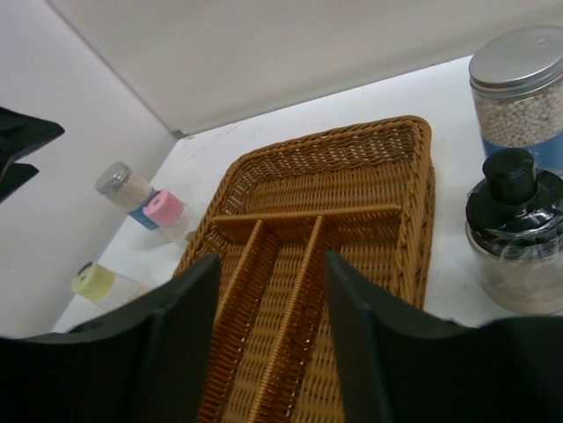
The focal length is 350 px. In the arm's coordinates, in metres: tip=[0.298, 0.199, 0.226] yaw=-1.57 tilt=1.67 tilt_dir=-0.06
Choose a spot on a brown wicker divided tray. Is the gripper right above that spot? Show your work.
Brown wicker divided tray: pixel (348, 189)
Going straight down, the gripper lands at: (412, 398)
Gap right in the picture: about -0.008 m
Gap up in the picture: about 0.237 m
Picture right, in the arm's axes = (cos(yaw), sin(yaw)) = (cos(-1.57), sin(-1.57)) = (0.001, -1.000)
Picture up, in the arm's axes = (-sin(yaw), cos(yaw)) = (1.000, 0.001)
Move = gap right * picture right + gap up * picture up = -0.008 * (0.001, -1.000) + 0.237 * (1.000, 0.001) = (0.237, 0.008) m
Goal = tip + move = (0.298, 0.199) + (0.237, 0.008) = (0.535, 0.207) m
Distance to move = sqrt(0.237^2 + 0.008^2) = 0.237 m
Lined up (within 0.02 m)? 0.237 >= 0.02, so no
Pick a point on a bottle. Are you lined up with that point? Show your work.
Bottle: pixel (110, 290)
Going straight down, the gripper lands at: (412, 398)
Gap right in the picture: about -0.341 m
Gap up in the picture: about 0.174 m
Picture right, in the arm's axes = (cos(yaw), sin(yaw)) = (cos(-1.57), sin(-1.57)) = (0.001, -1.000)
Picture up, in the arm's axes = (-sin(yaw), cos(yaw)) = (1.000, 0.001)
Move = gap right * picture right + gap up * picture up = -0.341 * (0.001, -1.000) + 0.174 * (1.000, 0.001) = (0.174, 0.341) m
Goal = tip + move = (0.298, 0.199) + (0.174, 0.341) = (0.472, 0.540) m
Distance to move = sqrt(0.174^2 + 0.341^2) = 0.383 m
Lined up (within 0.02 m)? 0.383 >= 0.02, so no
